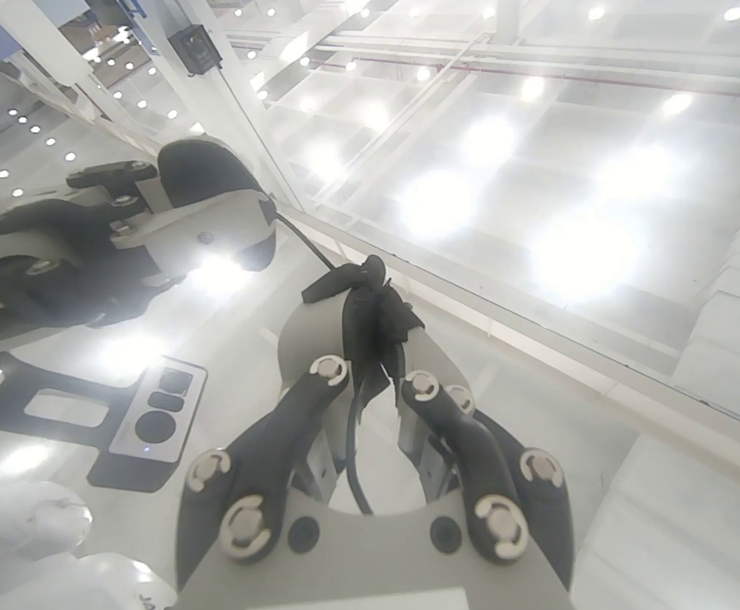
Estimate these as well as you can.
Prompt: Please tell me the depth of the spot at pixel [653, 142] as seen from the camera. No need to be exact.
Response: 304 cm

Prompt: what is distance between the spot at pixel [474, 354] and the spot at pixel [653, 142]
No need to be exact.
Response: 268 cm

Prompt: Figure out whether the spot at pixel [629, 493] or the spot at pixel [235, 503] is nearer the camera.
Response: the spot at pixel [235, 503]

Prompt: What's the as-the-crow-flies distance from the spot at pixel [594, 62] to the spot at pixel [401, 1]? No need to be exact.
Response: 332 cm

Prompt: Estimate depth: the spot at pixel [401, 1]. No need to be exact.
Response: 511 cm

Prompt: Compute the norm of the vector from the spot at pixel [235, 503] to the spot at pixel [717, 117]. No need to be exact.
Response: 464 cm

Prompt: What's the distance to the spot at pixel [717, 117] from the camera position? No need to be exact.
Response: 288 cm

